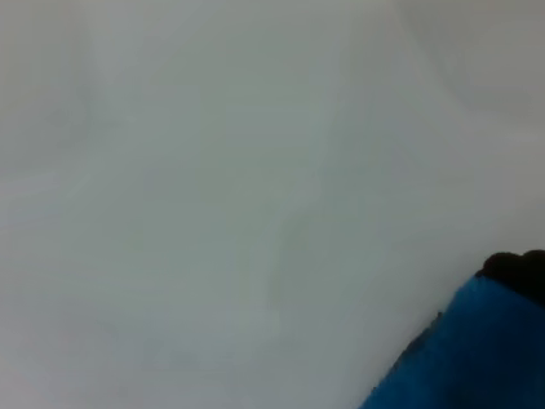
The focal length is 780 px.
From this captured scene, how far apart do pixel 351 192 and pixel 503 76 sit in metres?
0.057

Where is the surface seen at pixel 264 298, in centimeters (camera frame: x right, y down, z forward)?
(-0.2, 2.6, 21.4)

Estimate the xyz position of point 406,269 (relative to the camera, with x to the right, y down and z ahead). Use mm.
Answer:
(37, 18, 219)

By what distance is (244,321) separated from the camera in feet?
0.695

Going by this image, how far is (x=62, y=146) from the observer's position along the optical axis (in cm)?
21.7

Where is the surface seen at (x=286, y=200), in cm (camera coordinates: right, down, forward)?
(0.4, -0.1, 22.0)

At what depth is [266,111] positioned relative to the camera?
0.739 feet

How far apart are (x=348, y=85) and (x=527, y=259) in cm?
7.0

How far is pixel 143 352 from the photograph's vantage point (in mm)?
207

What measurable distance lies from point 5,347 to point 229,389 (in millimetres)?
60

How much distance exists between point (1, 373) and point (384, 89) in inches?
5.21

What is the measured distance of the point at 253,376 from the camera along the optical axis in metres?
0.209

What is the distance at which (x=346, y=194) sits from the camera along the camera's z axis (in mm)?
222

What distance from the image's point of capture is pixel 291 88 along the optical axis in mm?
228

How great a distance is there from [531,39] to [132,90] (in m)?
0.118

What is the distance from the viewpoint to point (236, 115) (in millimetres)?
224

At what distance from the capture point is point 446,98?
231mm

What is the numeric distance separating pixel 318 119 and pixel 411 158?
0.094 ft
